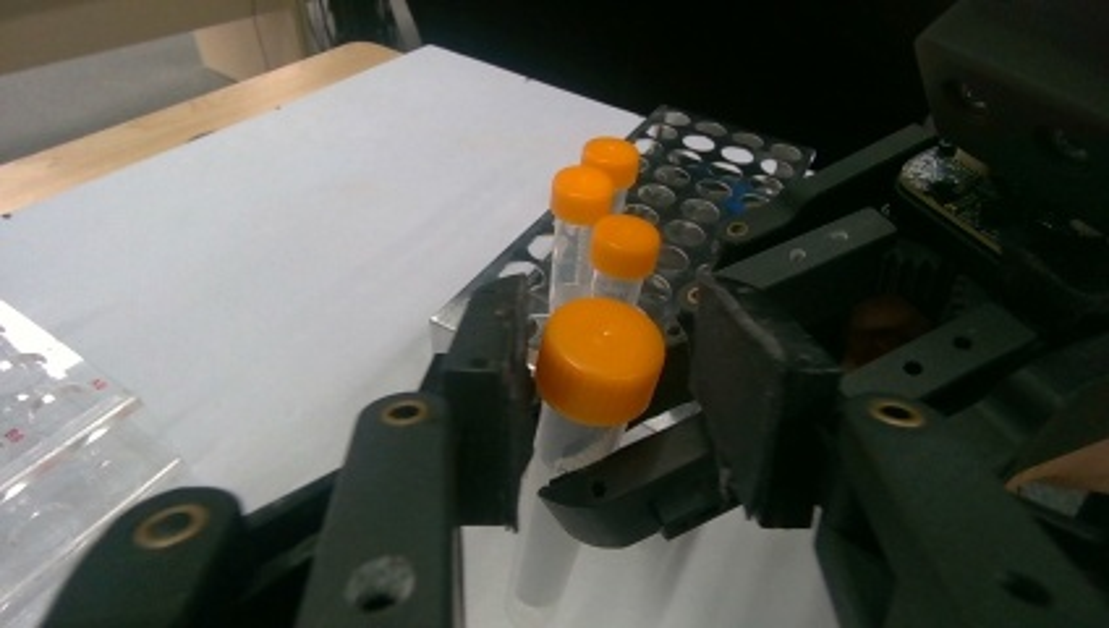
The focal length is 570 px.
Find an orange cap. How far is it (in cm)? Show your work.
Position in the image: (602, 346)
Edges: (540, 347), (656, 376)
Size in the image = √((656 - 540)² + (376 - 347)²) = 120 px
True size ≈ 2.1 cm
Depth = focal length · true size / size in the image = 570 · 2.1 / 120 = 10.0 cm
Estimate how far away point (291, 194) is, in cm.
38.7
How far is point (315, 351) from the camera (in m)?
0.29
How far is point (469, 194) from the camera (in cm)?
40.6
